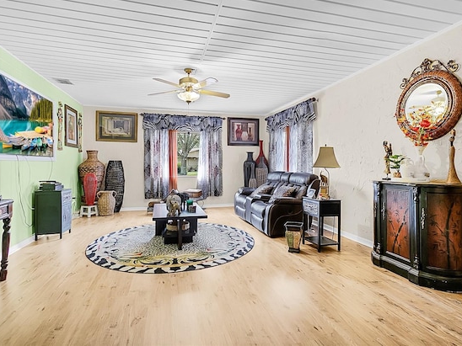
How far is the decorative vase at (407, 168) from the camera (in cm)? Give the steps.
Opposite edges: (407, 157), (407, 178)
Real span: about 22.9 cm
Span in the image = 178 - 157 = 21 px
Focal length: about 290 px
Depth = focal length * real span / span in the image = 290 * 22.9 / 21 = 316.2 cm
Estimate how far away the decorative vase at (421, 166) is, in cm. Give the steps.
Opposite edges: (421, 146), (421, 180)
Real span: about 37.5 cm
Span in the image = 180 - 146 = 34 px
Depth = focal length * real span / span in the image = 290 * 37.5 / 34 = 319.9 cm
